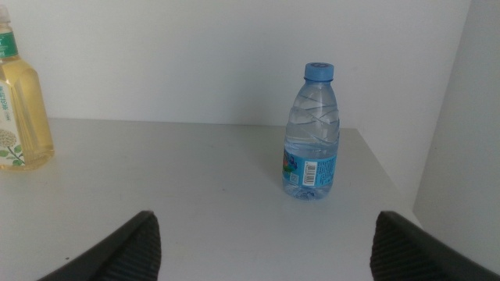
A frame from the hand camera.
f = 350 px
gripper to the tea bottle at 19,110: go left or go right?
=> Left.
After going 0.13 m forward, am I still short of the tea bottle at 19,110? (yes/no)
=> Yes.
